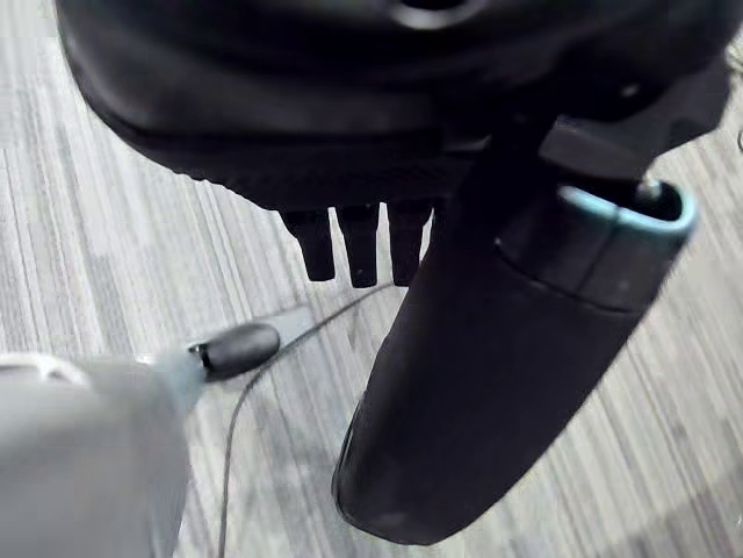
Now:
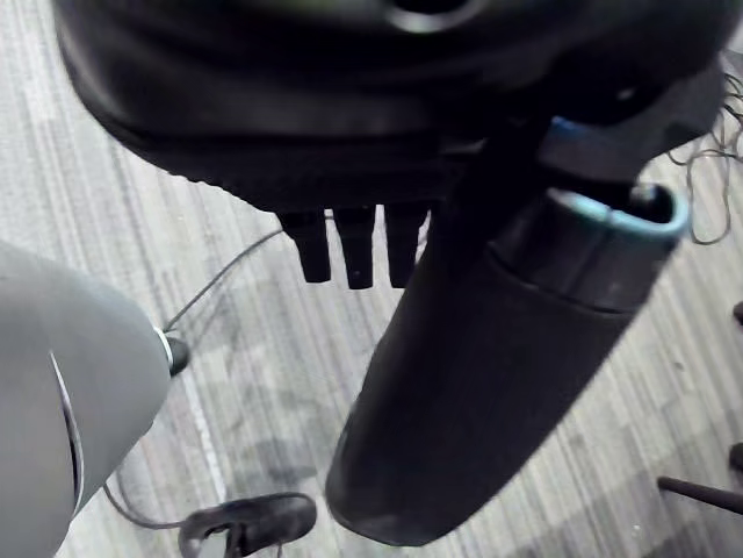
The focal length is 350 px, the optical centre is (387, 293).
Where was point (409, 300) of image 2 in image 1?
on the gripper
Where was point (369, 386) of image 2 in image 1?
on the gripper
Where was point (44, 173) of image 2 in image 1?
hidden
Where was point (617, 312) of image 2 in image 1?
on the gripper
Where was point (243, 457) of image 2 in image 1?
hidden
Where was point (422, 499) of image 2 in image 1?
on the gripper
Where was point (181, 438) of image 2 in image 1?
[319, 413]
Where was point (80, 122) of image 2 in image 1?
hidden
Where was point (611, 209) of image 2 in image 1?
on the gripper
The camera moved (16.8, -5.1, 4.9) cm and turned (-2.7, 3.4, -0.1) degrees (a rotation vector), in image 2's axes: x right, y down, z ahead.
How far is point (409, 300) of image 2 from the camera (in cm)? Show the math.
In image 1: it moves with the camera, so can't triangulate
Estimated depth ~ 6.2 cm
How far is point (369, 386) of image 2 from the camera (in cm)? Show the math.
In image 1: it moves with the camera, so can't triangulate
Estimated depth ~ 7.2 cm
